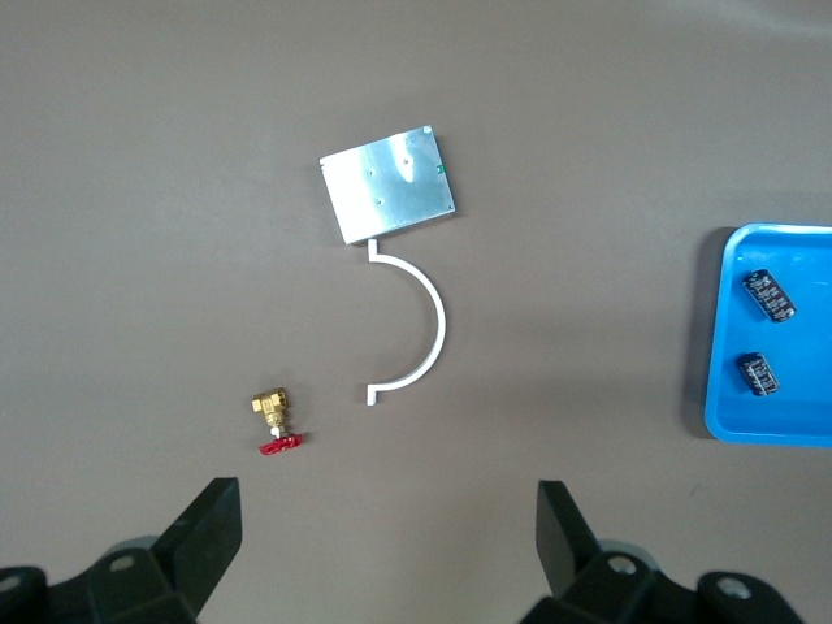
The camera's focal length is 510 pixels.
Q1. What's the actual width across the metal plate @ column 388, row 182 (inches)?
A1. 5.1 in

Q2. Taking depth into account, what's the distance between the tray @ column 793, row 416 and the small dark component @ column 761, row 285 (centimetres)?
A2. 17.7 cm

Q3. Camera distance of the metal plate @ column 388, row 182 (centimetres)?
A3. 56.3 cm

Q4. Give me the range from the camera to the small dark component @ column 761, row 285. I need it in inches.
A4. 23.3 in

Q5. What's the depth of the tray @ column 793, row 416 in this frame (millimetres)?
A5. 625 mm

